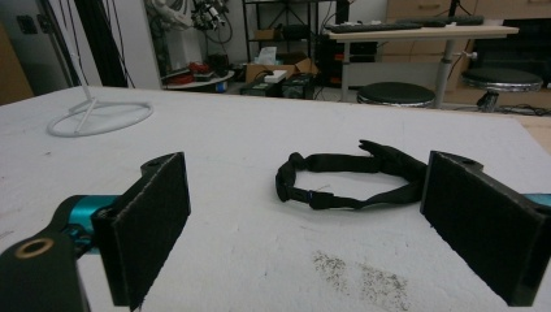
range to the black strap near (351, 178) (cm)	24
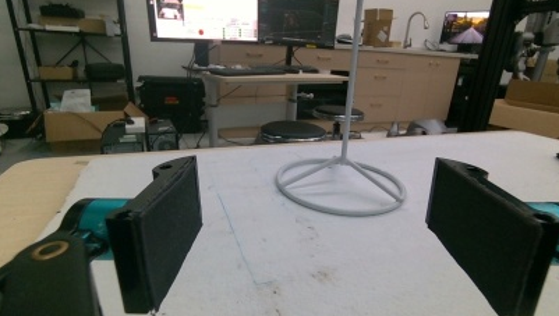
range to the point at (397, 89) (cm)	276
